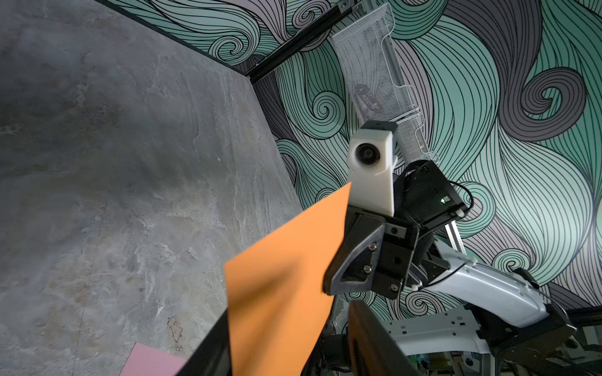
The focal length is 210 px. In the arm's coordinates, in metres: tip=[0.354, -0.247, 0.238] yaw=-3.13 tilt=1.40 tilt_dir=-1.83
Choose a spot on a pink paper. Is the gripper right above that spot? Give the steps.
Pink paper: at (149, 362)
Going straight down, the gripper lands at: (75, 362)
Offset right in the image ≈ 0.065 m
Offset up in the image ≈ 0.007 m
Image right, in the arm's axes = (cos(yaw), sin(yaw)) = (cos(-3.13), sin(-3.13)) = (-1.000, -0.012)
Image up, in the arm's axes = (-sin(yaw), cos(yaw)) = (0.012, -1.000)
Move = offset right × image right + offset up × image up = 0.065 × (-1.000, -0.012) + 0.007 × (0.012, -1.000) = (-0.065, -0.008) m
New position = tip + move = (0.354, -0.247) + (-0.065, -0.008) = (0.289, -0.255) m
Distance to move = √((-0.065)² + (-0.008)²) = 0.065 m
Lined up (within 0.02 m)? 0.065 ≥ 0.02, so no
